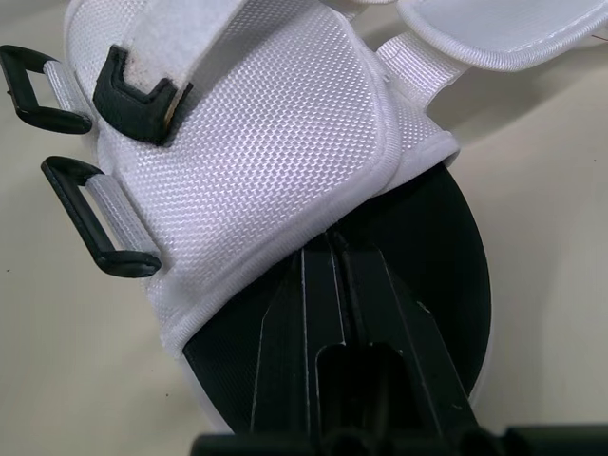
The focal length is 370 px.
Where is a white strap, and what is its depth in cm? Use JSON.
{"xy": [423, 70], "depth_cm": 11.5}
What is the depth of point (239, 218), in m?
0.085
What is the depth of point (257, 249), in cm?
8.4
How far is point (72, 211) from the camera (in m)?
0.083
